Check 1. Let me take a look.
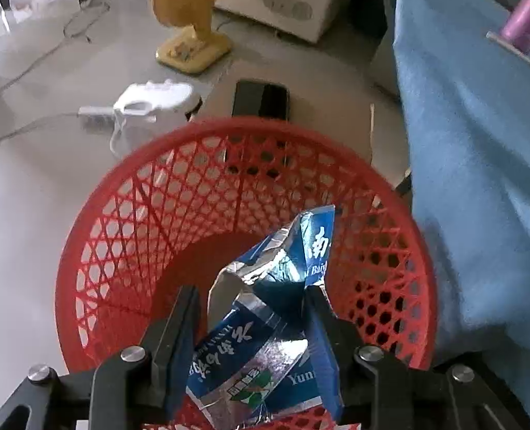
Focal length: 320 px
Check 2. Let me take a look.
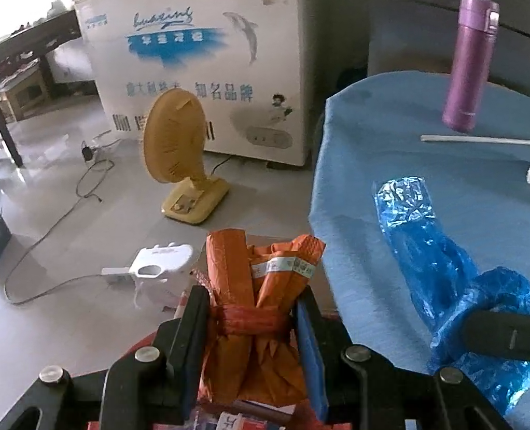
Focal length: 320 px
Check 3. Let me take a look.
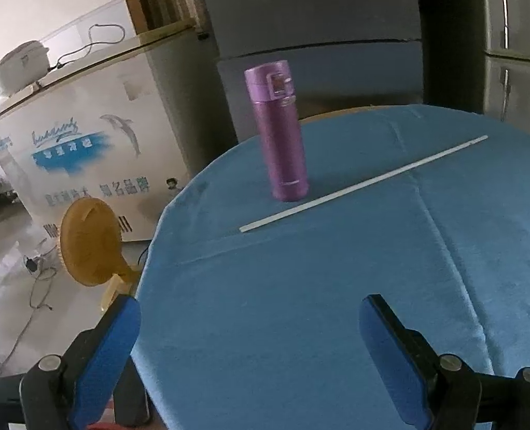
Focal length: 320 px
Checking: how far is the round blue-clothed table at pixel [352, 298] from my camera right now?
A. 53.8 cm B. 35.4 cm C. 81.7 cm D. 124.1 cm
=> B. 35.4 cm
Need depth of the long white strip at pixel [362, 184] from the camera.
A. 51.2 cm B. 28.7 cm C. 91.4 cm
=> A. 51.2 cm
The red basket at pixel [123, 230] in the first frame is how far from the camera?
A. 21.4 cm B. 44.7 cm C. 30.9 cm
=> A. 21.4 cm
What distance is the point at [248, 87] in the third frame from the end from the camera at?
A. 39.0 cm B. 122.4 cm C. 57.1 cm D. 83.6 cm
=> A. 39.0 cm
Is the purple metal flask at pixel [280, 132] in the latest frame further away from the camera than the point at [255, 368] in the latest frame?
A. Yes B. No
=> A. Yes
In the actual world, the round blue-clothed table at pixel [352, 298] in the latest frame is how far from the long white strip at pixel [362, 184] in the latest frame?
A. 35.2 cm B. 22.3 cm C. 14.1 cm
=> B. 22.3 cm
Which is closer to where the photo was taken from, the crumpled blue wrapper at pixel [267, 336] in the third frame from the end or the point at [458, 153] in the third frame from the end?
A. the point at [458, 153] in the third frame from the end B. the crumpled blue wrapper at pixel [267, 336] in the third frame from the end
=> B. the crumpled blue wrapper at pixel [267, 336] in the third frame from the end
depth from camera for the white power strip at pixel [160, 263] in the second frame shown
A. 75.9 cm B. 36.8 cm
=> A. 75.9 cm
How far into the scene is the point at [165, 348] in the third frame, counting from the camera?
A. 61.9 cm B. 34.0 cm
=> B. 34.0 cm
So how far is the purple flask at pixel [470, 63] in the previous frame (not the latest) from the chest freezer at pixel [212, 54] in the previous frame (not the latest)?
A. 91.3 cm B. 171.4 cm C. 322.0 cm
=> A. 91.3 cm
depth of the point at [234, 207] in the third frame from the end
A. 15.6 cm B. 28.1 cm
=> B. 28.1 cm
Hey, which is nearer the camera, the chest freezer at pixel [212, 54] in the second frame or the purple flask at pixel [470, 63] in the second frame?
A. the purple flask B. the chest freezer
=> A. the purple flask
